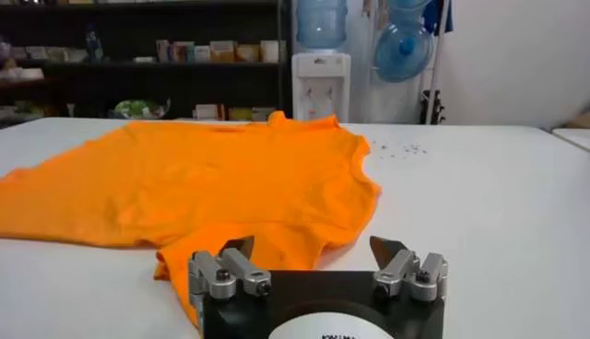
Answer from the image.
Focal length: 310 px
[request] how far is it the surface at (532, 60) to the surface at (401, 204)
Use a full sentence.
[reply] A string stretched from the surface at (532, 60) to the surface at (401, 204) would measure 1.93 m.
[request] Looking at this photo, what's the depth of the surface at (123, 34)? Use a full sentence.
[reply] From the look of it, the surface at (123, 34) is 1.93 m from the camera.
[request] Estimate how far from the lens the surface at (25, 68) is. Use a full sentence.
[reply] Along the camera's viewing axis, the surface at (25, 68) is 1.90 m out.
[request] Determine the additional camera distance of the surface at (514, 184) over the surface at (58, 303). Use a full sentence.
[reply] Depth-wise, the surface at (514, 184) exceeds the surface at (58, 303) by 0.18 m.
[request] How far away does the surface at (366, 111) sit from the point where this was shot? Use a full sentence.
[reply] Relative to the camera, the surface at (366, 111) sits at a depth of 1.96 m.
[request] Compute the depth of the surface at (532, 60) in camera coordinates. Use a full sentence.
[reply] The camera is separated from the surface at (532, 60) by 1.72 m.
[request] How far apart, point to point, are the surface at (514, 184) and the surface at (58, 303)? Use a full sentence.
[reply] The direct distance between the surface at (514, 184) and the surface at (58, 303) works out to 0.54 m.
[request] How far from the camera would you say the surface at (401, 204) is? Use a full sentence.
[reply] The surface at (401, 204) lies at roughly 0.38 m from the camera.
